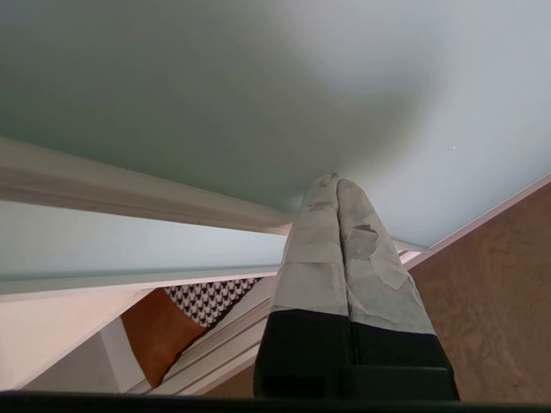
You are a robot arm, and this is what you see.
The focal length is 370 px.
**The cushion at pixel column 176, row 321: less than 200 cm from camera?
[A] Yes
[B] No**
A

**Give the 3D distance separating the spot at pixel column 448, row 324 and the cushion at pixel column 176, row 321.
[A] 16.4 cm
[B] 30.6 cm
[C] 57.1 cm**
C

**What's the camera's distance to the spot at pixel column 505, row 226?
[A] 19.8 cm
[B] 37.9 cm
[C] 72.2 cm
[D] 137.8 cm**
C

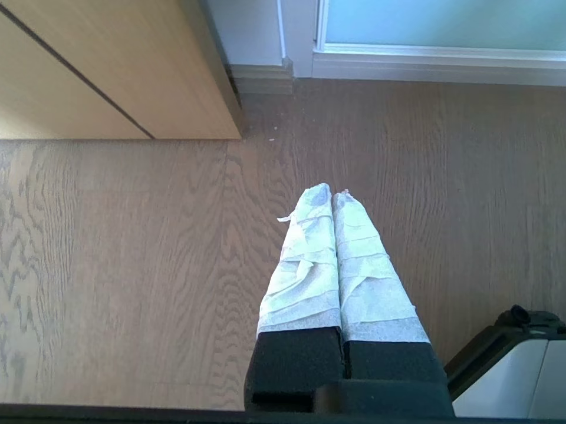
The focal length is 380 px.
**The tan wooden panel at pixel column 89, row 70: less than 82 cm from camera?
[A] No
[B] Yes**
B

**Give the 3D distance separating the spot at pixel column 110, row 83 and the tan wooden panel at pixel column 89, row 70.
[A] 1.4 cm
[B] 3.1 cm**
B

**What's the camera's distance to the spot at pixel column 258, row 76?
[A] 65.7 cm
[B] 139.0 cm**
A

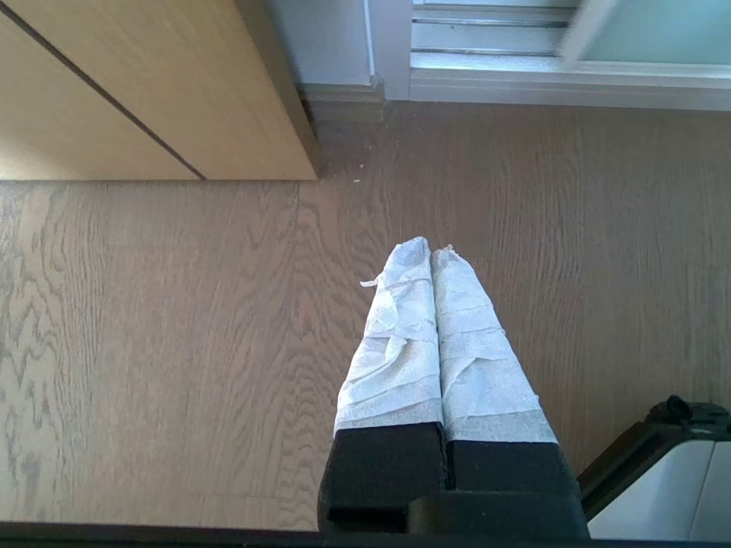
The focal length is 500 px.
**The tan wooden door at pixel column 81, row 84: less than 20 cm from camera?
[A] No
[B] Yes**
A

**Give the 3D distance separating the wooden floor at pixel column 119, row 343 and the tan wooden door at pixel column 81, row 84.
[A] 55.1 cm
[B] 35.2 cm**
B

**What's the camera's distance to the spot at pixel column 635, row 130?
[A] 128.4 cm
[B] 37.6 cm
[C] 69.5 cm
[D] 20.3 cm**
C

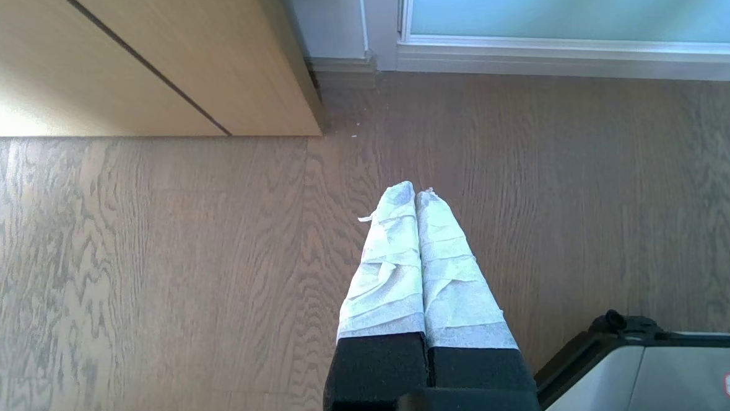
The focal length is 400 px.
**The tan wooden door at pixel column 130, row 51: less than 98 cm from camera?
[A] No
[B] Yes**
B

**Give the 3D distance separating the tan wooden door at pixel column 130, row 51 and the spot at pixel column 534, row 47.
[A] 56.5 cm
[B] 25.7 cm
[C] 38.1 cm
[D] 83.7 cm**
A

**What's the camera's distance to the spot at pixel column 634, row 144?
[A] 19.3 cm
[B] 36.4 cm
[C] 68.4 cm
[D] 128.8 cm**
C

